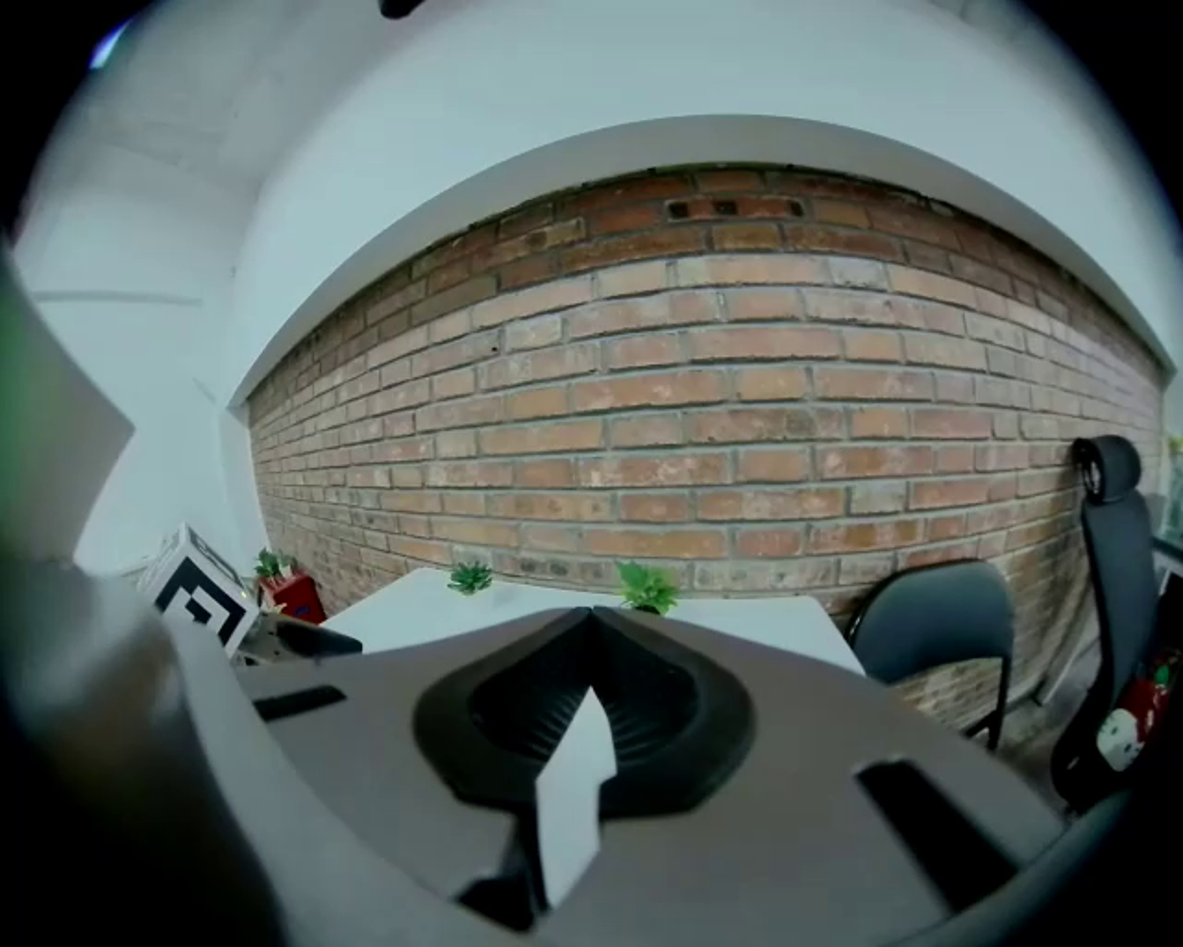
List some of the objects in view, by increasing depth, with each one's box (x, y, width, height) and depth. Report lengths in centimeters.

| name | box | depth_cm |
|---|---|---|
| green potted plant | [617, 562, 61, 52] | 33.5 |
| green potted plant | [449, 562, 43, 34] | 39.6 |

